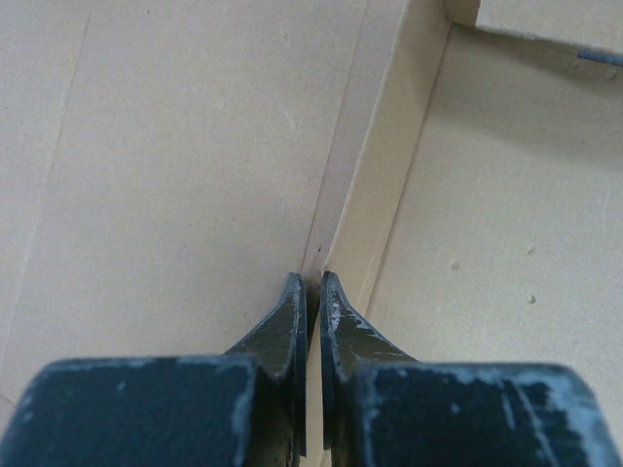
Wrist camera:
Is the surface at (487, 411) more in the foreground than the surface at (55, 196)? Yes or no? yes
Is the surface at (404, 65) out past 300 mm from the camera? Yes or no? no
I'd like the distance from the camera to the surface at (588, 127). Reply in plain English. About 172 mm from the camera.
I'd like the distance from the camera to the surface at (212, 220). Reply in plain English. 166 mm, roughly.
What depth does the camera see the surface at (125, 352) at? Reply in plain English. It's about 180 mm away.
